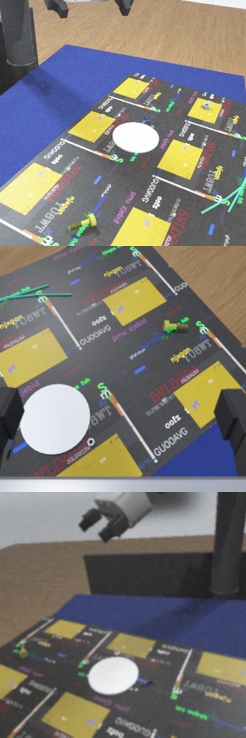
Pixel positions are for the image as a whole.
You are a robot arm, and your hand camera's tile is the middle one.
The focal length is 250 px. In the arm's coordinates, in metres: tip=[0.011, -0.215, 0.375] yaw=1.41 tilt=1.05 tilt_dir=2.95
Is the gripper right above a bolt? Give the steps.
Bolt: at (10, 448)
Where the gripper would land, going straight down: (111, 439)
Offset right in the picture ≈ -0.146 m
Offset up in the picture ≈ -0.013 m
Picture right, in the arm's axes = (cos(yaw), sin(yaw)) = (cos(1.41), sin(1.41)) = (0.160, 0.987)
Picture up, in the arm's axes = (-sin(yaw), cos(yaw)) = (-0.987, 0.160)
Move = offset right × picture right + offset up × picture up = -0.146 × (0.160, 0.987) + (-0.013) × (-0.987, 0.160) = (-0.011, -0.146) m
Target = tip + move = (0.011, -0.215) + (-0.011, -0.146) = (0.000, -0.361) m
Length of the move = √((-0.011)² + (-0.146)²) = 0.146 m
Lined up (within 0.02 m)? 0.146 ≥ 0.02, so no
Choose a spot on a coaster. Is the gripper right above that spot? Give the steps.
Coaster: at (55, 419)
Where the gripper would land, going straight down: (111, 439)
Offset right in the picture ≈ -0.087 m
Offset up in the picture ≈ 0.028 m
Picture right, in the arm's axes = (cos(yaw), sin(yaw)) = (cos(1.41), sin(1.41)) = (0.160, 0.987)
Picture up, in the arm's axes = (-sin(yaw), cos(yaw)) = (-0.987, 0.160)
Move = offset right × picture right + offset up × picture up = -0.087 × (0.160, 0.987) + 0.028 × (-0.987, 0.160) = (-0.042, -0.081) m
Target = tip + move = (0.011, -0.215) + (-0.042, -0.081) = (-0.031, -0.296) m
Length of the move = √((-0.042)² + (-0.081)²) = 0.091 m
Lined up (within 0.02 m)? 0.091 ≥ 0.02, so no
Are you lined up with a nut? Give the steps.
Nut: at (92, 443)
Where the gripper would land, going straight down: (111, 439)
Offset right in the picture ≈ -0.027 m
Offset up in the picture ≈ -0.006 m
Picture right, in the arm's axes = (cos(yaw), sin(yaw)) = (cos(1.41), sin(1.41)) = (0.160, 0.987)
Picture up, in the arm's axes = (-sin(yaw), cos(yaw)) = (-0.987, 0.160)
Move = offset right × picture right + offset up × picture up = -0.027 × (0.160, 0.987) + (-0.006) × (-0.987, 0.160) = (0.002, -0.028) m
Target = tip + move = (0.011, -0.215) + (0.002, -0.028) = (0.013, -0.243) m
Length of the move = √(0.002² + (-0.028)²) = 0.028 m
Lined up (within 0.02 m)? 0.028 ≥ 0.02, so no
